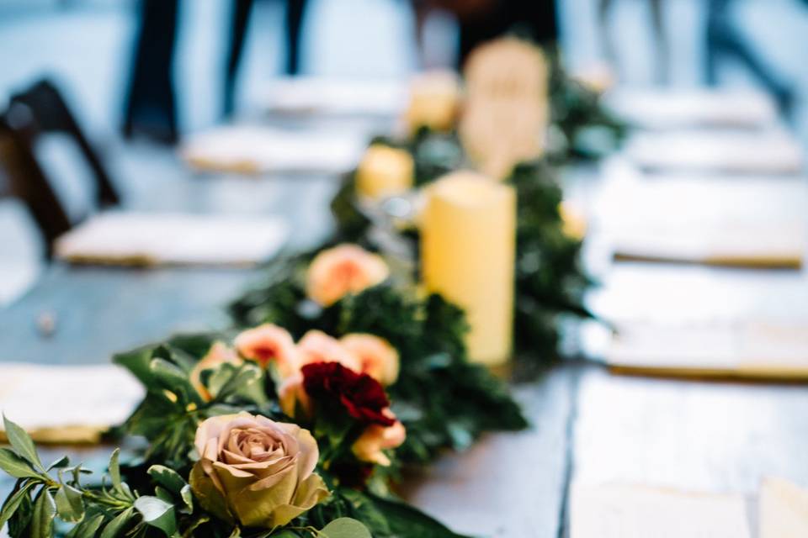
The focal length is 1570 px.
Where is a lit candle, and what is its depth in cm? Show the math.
Pixel: (473, 257)
Endpoints: (458, 171), (491, 363)
Size in pixels = sqrt((491 - 458)**2 + (363 - 171)**2) = 195 px
Real size ~ 13.9 cm
Distance from the camera = focal length * real size / size in pixels = 1570 * 13.9 / 195 = 111.9 cm
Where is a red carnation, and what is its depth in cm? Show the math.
Pixel: (348, 391)
Endpoints: (302, 368), (395, 419)
Size in pixels = sqrt((395 - 302)**2 + (419 - 368)**2) = 106 px
Real size ~ 5.8 cm
Distance from the camera = focal length * real size / size in pixels = 1570 * 5.8 / 106 = 85.9 cm
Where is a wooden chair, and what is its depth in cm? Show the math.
Pixel: (67, 124)
Endpoints: (29, 89), (119, 202)
Size in pixels = sqrt((119 - 29)**2 + (202 - 89)**2) = 144 px
Real size ~ 16.4 cm
Distance from the camera = focal length * real size / size in pixels = 1570 * 16.4 / 144 = 178.8 cm
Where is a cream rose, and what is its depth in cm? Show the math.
Pixel: (256, 471)
Endpoints: (199, 452), (326, 489)
Size in pixels = sqrt((326 - 199)**2 + (489 - 452)**2) = 132 px
Real size ~ 6.8 cm
Distance from the camera = focal length * real size / size in pixels = 1570 * 6.8 / 132 = 80.9 cm
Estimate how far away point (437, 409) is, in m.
1.029
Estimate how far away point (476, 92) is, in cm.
148.1
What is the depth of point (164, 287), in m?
1.329
